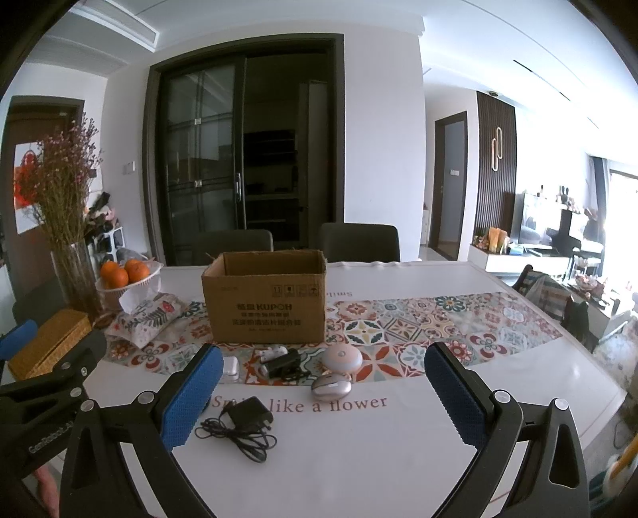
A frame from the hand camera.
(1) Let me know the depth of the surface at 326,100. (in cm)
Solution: 154.0 centimetres
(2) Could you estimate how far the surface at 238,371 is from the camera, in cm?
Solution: 38.2 centimetres
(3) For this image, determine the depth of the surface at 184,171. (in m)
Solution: 1.578 metres
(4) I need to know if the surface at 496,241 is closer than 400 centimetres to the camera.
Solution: yes
